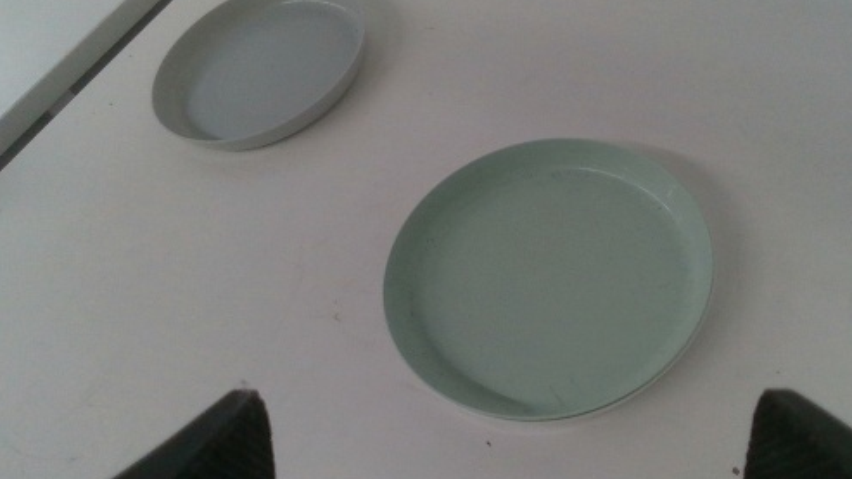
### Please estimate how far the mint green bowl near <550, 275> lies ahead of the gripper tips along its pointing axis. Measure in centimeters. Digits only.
31.8

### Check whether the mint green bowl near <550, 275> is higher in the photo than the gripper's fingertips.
yes

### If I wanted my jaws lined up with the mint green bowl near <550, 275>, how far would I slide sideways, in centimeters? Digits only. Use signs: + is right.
3.9

